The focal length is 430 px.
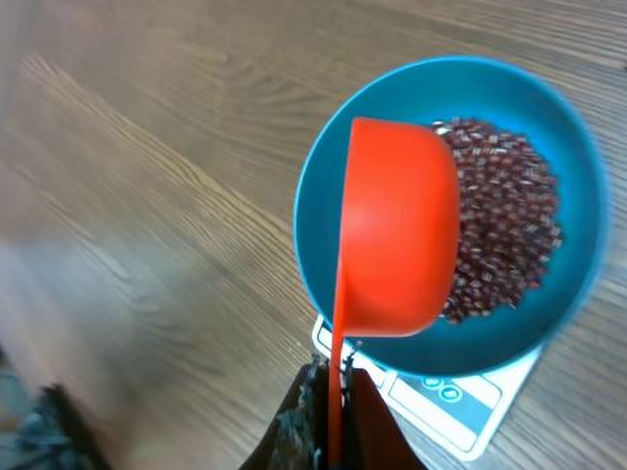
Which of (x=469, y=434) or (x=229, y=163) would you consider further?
(x=229, y=163)

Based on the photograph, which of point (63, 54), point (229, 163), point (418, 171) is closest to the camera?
point (418, 171)

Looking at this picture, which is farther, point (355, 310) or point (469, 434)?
point (469, 434)

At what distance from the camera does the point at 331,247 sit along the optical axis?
0.905 feet

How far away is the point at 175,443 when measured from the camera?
462mm

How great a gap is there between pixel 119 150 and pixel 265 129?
0.793 ft

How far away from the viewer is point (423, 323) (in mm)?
104

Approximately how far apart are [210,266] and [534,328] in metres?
0.325

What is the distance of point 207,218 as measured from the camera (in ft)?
1.496

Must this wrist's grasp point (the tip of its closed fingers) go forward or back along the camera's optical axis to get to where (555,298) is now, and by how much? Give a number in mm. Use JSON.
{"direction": "forward", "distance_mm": 117}

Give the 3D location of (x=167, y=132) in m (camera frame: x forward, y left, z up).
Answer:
(0.503, 0.167, 0.119)

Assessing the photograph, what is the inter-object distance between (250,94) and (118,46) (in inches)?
10.39

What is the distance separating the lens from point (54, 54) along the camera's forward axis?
2.201ft

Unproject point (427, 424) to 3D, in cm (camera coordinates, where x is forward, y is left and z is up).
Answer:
(29.4, -8.1, -13.4)

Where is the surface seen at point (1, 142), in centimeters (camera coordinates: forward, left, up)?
(75.2, 52.5, 15.6)

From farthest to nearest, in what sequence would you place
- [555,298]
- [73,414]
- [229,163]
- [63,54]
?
[63,54]
[73,414]
[229,163]
[555,298]

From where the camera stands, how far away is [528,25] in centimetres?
28.6

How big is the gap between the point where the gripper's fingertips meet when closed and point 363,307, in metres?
0.019

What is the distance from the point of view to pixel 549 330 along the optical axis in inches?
7.09

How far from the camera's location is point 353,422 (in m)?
0.069

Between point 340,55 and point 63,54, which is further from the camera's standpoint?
point 63,54

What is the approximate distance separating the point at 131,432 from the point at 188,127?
0.358 meters

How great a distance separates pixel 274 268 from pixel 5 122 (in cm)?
63.7

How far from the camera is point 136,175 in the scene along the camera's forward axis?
0.532 meters

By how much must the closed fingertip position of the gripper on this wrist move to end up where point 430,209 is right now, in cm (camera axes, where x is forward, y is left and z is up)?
(0.2, -2.0, 4.0)

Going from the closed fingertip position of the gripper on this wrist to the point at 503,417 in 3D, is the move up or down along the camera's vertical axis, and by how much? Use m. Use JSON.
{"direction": "down", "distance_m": 0.090}

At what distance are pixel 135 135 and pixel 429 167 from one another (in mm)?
515
